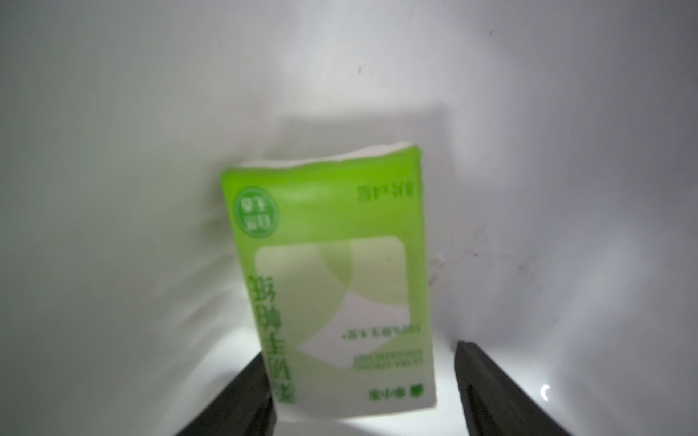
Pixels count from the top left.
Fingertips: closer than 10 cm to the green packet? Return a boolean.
True
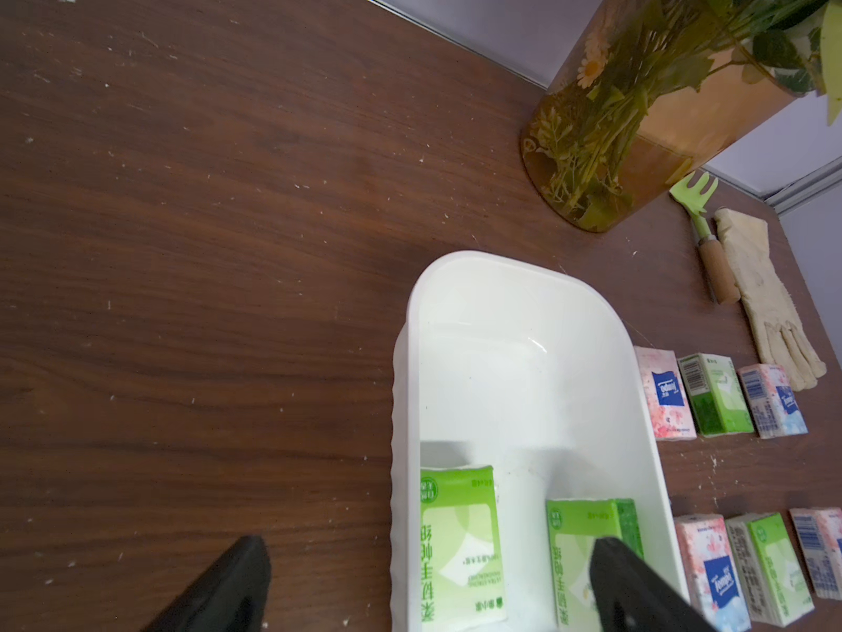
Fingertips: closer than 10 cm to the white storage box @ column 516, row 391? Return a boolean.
False
